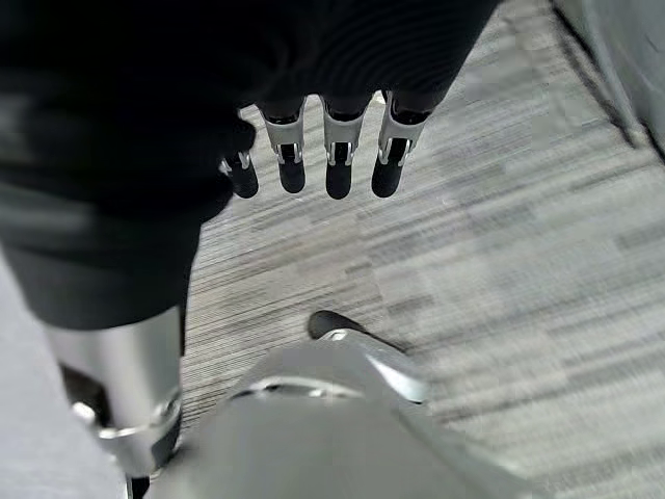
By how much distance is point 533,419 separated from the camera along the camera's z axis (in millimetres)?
484

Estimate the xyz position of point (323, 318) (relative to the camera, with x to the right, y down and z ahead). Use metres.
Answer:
(0.014, 0.096, 0.588)

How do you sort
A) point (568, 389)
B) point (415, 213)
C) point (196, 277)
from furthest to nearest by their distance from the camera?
1. point (196, 277)
2. point (415, 213)
3. point (568, 389)

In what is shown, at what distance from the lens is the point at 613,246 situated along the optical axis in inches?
19.57

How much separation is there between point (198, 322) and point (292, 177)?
1.838 feet

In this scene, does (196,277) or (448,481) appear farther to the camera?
(196,277)

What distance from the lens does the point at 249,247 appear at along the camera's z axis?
2.257 feet

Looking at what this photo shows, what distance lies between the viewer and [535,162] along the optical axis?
555mm

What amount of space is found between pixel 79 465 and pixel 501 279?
0.755 metres

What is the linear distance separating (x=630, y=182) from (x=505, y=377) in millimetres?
361

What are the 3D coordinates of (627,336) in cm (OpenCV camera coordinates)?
(44.8, 10.3, 46.9)

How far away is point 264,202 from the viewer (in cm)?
70.3

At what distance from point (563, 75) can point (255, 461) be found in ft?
2.476

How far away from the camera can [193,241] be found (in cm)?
7.4

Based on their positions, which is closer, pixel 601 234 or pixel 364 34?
pixel 364 34

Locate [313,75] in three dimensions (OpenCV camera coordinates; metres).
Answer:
(-0.001, -0.049, 0.085)

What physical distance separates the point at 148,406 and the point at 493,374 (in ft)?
1.810

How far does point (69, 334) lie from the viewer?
68mm

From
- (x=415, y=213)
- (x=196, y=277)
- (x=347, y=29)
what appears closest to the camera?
(x=347, y=29)

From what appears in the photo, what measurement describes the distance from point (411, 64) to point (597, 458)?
23.96 inches

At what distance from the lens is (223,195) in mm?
75

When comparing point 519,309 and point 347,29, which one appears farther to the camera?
point 519,309

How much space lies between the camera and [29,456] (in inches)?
18.55
